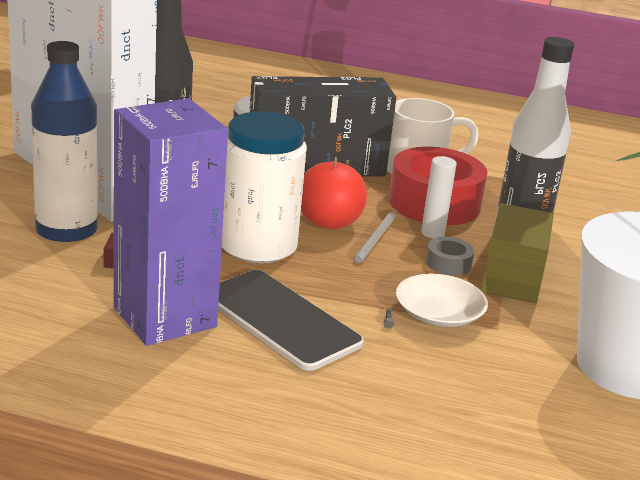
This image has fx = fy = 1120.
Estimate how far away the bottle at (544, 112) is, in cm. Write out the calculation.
Physical size ≈ 18.2 cm
Edge pixels: (526, 207), (559, 37)
Size in the image = √((559 − 526)² + (207 − 37)²) = 173 px
Distance from the camera = focal length × physical size / size in the image = 1120 × 18.2 / 173 = 117.8 cm
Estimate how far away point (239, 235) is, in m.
1.13
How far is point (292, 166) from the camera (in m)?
1.10
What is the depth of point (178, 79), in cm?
123.2
